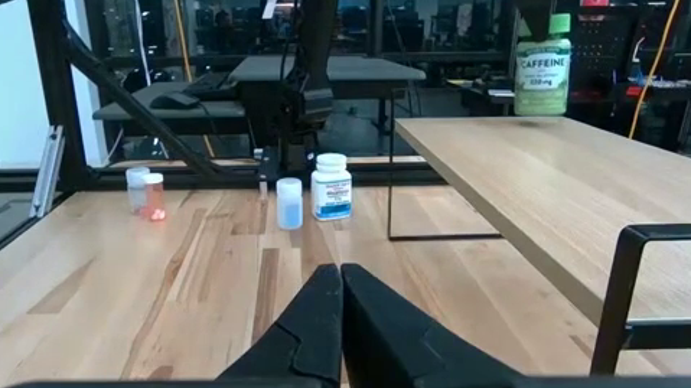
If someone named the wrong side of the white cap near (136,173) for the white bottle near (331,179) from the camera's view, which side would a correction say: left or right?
right
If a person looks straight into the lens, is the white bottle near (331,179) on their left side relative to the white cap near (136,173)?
yes
